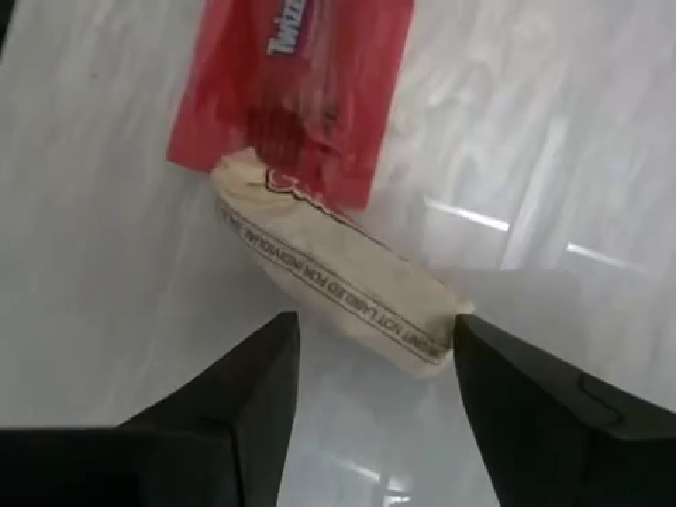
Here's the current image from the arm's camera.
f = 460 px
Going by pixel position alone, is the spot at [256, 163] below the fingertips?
no
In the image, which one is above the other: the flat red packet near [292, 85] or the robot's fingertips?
the flat red packet near [292, 85]
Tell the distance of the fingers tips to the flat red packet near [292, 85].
6.6cm
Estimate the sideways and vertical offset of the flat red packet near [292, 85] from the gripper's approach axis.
2.2cm left and 5.5cm up
